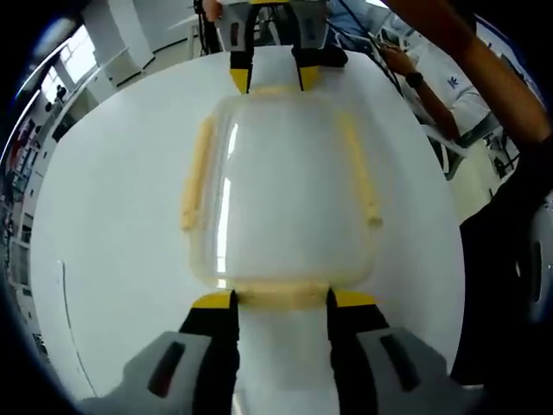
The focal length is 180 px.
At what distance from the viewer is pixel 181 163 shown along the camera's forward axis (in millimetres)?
160

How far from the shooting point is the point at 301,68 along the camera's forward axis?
169mm

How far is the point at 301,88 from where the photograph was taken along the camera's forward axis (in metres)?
0.193

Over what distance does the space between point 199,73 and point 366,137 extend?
288 millimetres

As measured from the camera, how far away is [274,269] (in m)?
0.125

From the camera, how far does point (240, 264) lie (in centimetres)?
12.7

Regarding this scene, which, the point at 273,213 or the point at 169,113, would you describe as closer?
the point at 273,213

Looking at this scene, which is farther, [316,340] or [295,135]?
[295,135]

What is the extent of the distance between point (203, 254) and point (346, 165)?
0.142m

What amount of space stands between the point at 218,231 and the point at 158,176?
3.72 inches

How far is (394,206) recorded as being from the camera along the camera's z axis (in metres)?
0.140

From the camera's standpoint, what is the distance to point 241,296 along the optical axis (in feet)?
0.389

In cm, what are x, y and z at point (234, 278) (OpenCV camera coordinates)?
(-3.4, 5.2, 12.3)

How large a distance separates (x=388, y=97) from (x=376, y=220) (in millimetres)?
200

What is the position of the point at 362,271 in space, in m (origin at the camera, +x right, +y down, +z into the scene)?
(0.062, 0.048, 0.122)

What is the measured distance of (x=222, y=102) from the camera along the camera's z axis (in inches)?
7.50

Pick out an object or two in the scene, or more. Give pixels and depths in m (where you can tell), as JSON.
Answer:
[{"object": "clear storage box", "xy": [281, 181]}, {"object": "end latch", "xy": [281, 296], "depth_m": 0.118}, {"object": "round white table", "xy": [112, 216]}, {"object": "wristwatch", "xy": [415, 79]}]

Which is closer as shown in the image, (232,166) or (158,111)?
(232,166)
